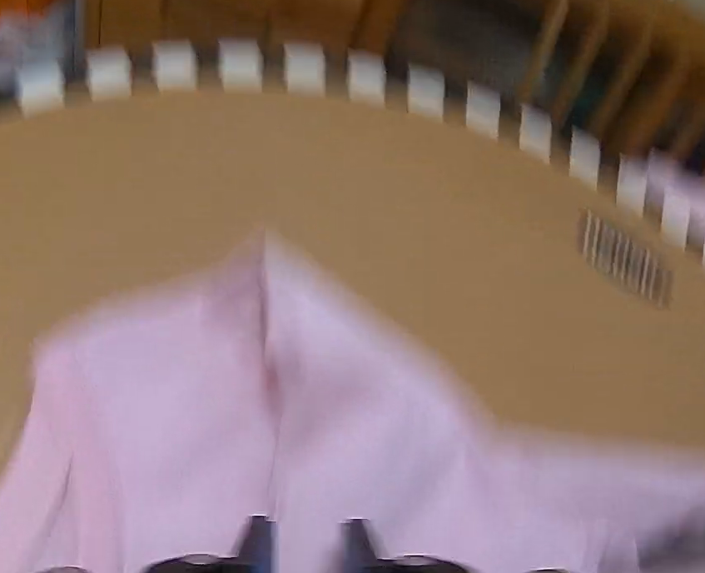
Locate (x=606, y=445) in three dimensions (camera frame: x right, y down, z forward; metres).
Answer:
(0.131, 0.078, 0.296)

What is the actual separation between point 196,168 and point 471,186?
0.171m

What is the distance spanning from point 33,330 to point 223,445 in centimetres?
10.5

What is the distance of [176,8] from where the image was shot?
2.625ft

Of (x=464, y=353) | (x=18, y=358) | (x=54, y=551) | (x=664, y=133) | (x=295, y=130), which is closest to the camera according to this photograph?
(x=54, y=551)

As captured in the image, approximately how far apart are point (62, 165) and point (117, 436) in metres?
0.176

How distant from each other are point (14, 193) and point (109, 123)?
3.09 inches

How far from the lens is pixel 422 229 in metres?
0.356

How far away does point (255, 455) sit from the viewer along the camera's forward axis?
8.90 inches

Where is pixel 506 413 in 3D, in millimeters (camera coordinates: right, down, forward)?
(74, 59, 290)

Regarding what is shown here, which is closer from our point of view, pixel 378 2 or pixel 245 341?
pixel 245 341

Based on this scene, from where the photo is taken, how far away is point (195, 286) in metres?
0.288

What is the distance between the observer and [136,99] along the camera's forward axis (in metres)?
0.375

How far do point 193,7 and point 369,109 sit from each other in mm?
513

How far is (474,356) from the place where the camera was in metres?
0.307

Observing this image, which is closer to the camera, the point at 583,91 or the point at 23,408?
the point at 23,408

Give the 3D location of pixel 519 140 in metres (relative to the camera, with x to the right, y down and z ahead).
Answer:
(0.125, -0.111, 0.450)

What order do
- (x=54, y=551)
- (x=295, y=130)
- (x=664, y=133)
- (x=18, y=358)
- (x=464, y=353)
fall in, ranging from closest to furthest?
(x=54, y=551) < (x=18, y=358) < (x=464, y=353) < (x=295, y=130) < (x=664, y=133)

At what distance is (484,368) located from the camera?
304 mm

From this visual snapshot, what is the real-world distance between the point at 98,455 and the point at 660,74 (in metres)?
0.699

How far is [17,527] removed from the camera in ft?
0.632

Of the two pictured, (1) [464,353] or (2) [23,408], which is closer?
(2) [23,408]

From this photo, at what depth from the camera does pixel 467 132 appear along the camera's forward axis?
43.6cm
